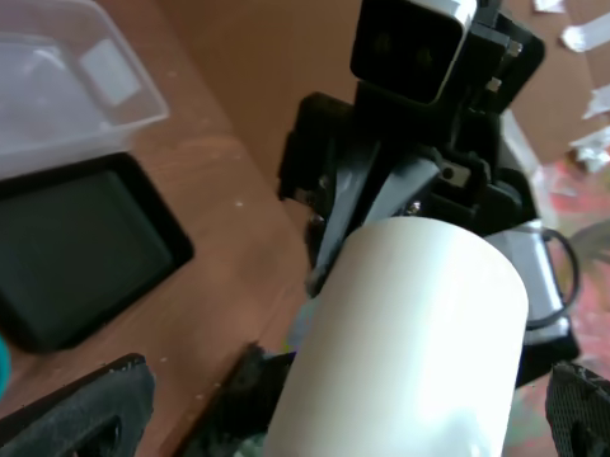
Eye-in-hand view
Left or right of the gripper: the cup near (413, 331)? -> Right
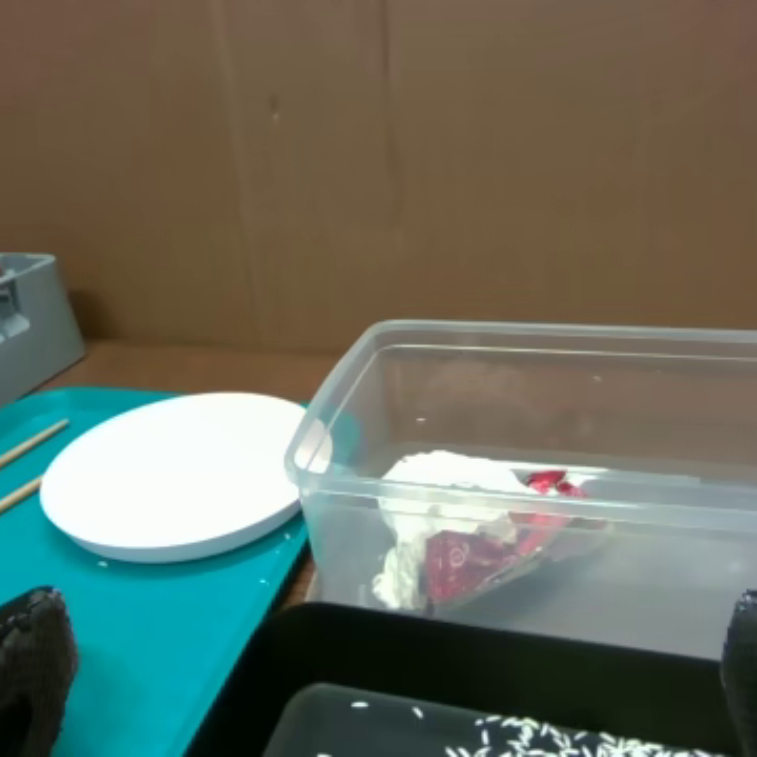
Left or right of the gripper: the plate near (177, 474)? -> Left
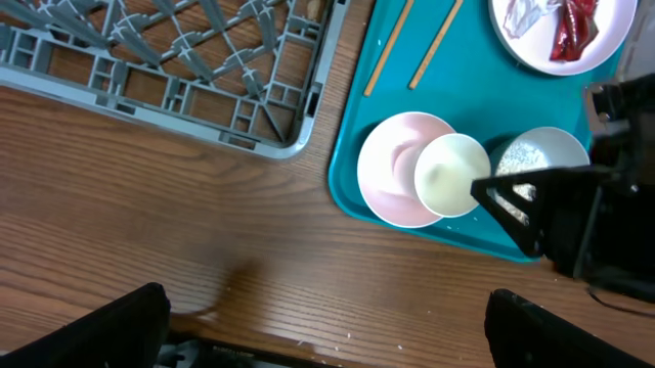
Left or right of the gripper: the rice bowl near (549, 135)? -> Right
